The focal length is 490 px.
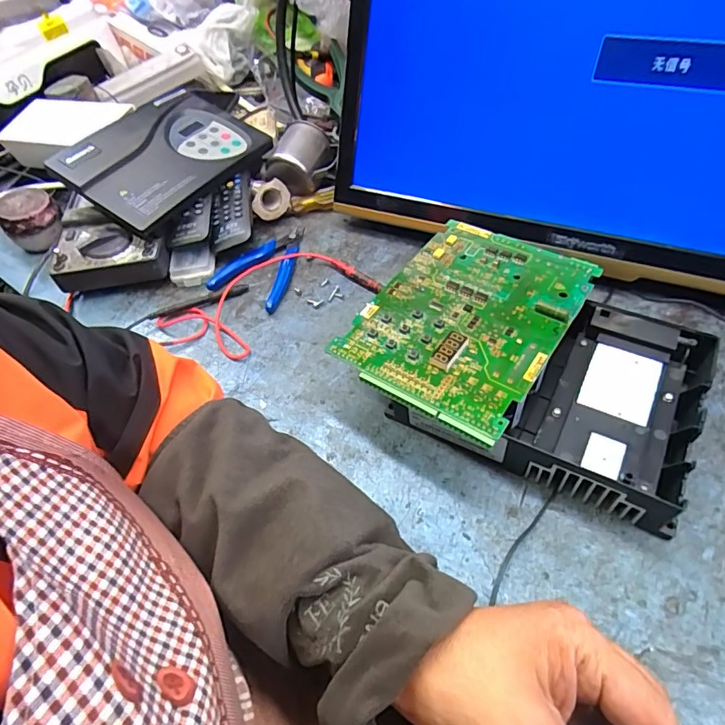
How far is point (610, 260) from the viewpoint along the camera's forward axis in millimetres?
444

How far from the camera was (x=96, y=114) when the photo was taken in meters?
0.637

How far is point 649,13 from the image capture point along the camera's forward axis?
37.0 centimetres

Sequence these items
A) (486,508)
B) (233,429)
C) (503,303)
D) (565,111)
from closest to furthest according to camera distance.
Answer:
(233,429) → (486,508) → (503,303) → (565,111)

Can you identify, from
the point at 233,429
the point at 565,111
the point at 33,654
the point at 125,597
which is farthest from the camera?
the point at 565,111

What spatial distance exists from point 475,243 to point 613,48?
0.596 ft

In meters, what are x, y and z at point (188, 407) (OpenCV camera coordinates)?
(-0.119, 0.030, 0.334)

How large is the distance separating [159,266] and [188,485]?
289 millimetres

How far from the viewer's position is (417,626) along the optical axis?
22.6cm

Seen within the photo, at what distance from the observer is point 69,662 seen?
152 millimetres

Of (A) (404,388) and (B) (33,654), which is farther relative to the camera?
(A) (404,388)

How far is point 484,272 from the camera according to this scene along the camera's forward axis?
0.407 meters

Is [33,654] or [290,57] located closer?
[33,654]

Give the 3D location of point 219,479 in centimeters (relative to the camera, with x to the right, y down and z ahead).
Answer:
(-8.4, 6.8, 28.7)

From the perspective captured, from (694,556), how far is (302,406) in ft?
0.971

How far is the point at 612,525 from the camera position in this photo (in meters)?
0.333

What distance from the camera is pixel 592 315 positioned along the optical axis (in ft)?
1.288

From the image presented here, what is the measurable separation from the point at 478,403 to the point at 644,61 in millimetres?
306

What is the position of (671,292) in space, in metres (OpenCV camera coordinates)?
(0.276, -0.063, 0.437)

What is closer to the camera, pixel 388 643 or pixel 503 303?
pixel 388 643

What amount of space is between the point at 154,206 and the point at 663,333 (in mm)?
476

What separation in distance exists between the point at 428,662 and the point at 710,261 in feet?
1.284

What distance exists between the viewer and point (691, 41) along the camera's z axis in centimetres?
35.7
